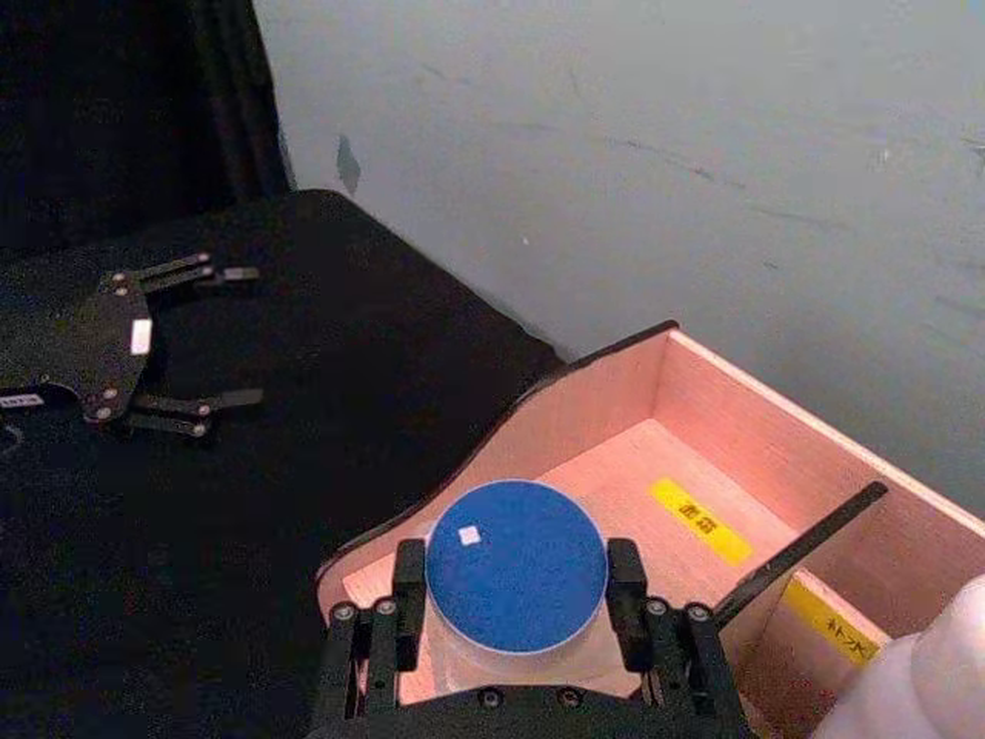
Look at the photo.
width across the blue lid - 4.5 cm
